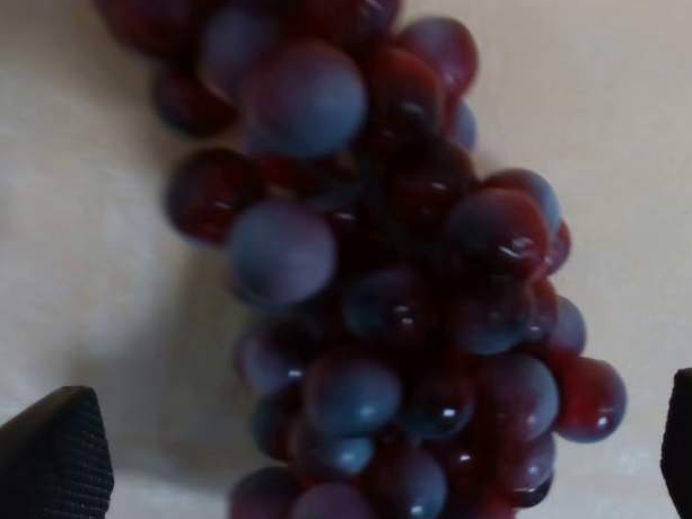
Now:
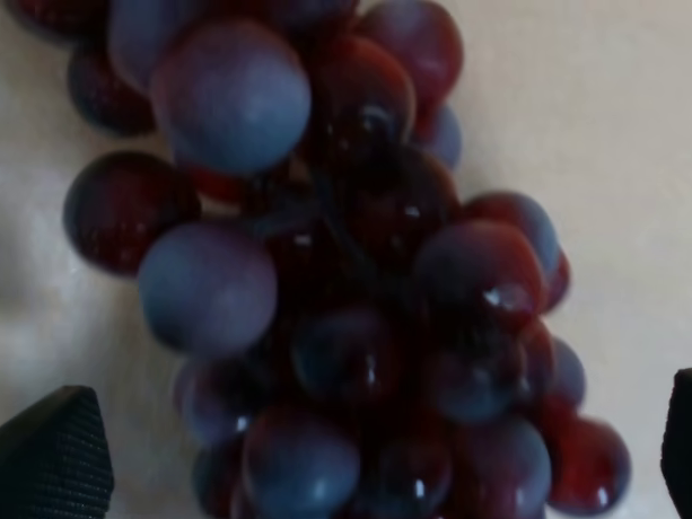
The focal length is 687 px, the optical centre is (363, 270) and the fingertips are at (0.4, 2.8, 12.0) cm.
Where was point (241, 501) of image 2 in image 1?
[300, 432]
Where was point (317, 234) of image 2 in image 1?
[360, 212]
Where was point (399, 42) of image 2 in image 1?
[428, 53]
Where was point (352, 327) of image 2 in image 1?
[393, 281]
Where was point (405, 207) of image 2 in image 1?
[433, 183]
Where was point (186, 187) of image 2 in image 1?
[259, 175]
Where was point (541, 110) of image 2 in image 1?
[544, 103]
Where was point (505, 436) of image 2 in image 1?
[518, 369]
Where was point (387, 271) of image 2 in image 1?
[418, 238]
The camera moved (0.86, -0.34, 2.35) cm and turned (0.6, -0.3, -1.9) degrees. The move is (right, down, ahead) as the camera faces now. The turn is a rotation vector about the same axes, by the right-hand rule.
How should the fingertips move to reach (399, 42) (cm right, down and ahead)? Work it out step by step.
In image 1: (428, 53)
Lens distortion: small
Without the rotation = (428, 53) rotated by (-0.6, 0.3, 1.9) degrees = (438, 63)
Disparity in x = 438 - 399 = 39 px
Pixels from centre = 438 - 363 = 75 px
Depth = (focal length × move right - pixels from centre × move ahead) / disparity = (687 × 0.86 - 75 × 2.35) / 39 = (590.82 - 176.25) / 39 = 414.57 / 39 = 10.6 cm
Right of the camera = (x - centre x) × depth / focal length = (399 - 363) × 10.6 / 687 = 0.6 cm
Down from the camera = (y - centre y) × depth / focal length = (42 - 270) × 10.6 / 687 = -3.5 cm
Offset = (right, down, depth) - fingertips = (0.6, -3.5, 10.6) - (0.4, 2.8, 12.0) = (0.2, -6.3, -1.4) cm
Between the fingers? no
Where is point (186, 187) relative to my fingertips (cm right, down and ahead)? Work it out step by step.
In image 1: (259, 175)
Lens distortion: small
Without the rotation = (259, 175) rotated by (-0.6, 0.3, 1.9) degrees = (266, 179)
Disparity in x = 266 - 186 = 80 px
Pixels from centre = 266 - 363 = -97 px
Depth = (focal length × move right - pixels from centre × move ahead) / disparity = (687 × 0.86 - (-97) × 2.35) / 80 = (590.82 - (-227.95)) / 80 = 818.77 / 80 = 10.2 cm
Right of the camera = (x - centre x) × depth / focal length = (186 - 363) × 10.2 / 687 = -2.6 cm
Down from the camera = (y - centre y) × depth / focal length = (187 - 270) × 10.2 / 687 = -1.2 cm
Offset = (right, down, depth) - fingertips = (-2.6, -1.2, 10.2) - (0.4, 2.8, 12.0) = (-3.0, -4.0, -1.8) cm
Between the fingers? no
